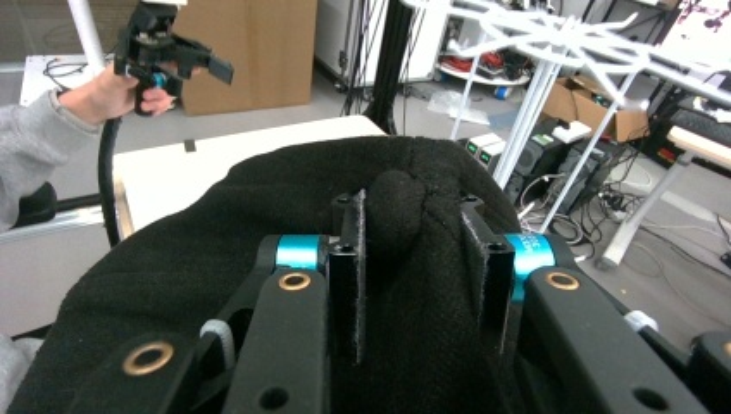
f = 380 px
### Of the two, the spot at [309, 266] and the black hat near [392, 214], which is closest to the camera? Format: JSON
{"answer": "spot at [309, 266]"}

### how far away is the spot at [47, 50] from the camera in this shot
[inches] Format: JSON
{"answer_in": 86.9}

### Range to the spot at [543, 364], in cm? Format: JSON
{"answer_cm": 6.4}

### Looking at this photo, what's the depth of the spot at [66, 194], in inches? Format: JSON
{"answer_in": 58.3}

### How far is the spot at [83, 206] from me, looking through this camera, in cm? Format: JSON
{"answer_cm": 138.6}

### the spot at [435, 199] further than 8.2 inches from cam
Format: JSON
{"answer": false}

